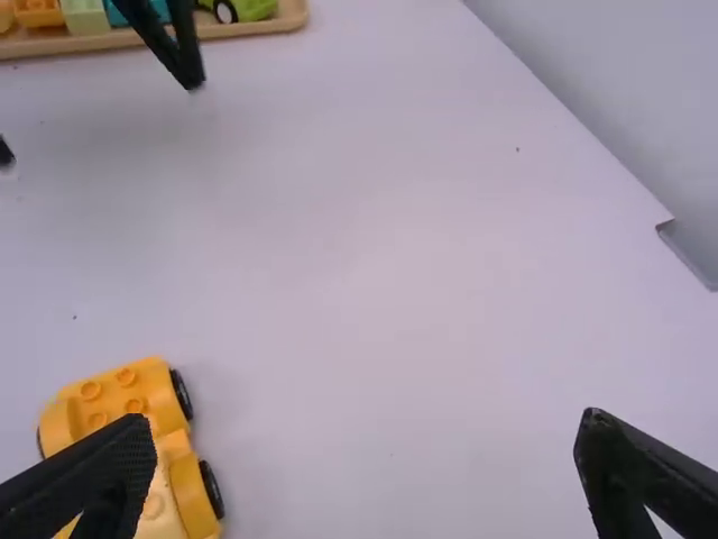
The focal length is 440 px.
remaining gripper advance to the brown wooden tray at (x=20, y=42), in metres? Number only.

0.320

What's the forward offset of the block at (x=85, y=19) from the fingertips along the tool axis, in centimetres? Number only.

34.5

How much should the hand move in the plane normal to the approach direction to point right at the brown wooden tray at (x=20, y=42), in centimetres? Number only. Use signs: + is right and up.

[-27.1, 8.7]

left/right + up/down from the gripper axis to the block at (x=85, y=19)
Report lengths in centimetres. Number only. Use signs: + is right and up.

[-22.9, 10.5]

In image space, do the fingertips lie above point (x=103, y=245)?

no

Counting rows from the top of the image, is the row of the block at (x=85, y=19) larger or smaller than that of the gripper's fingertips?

smaller

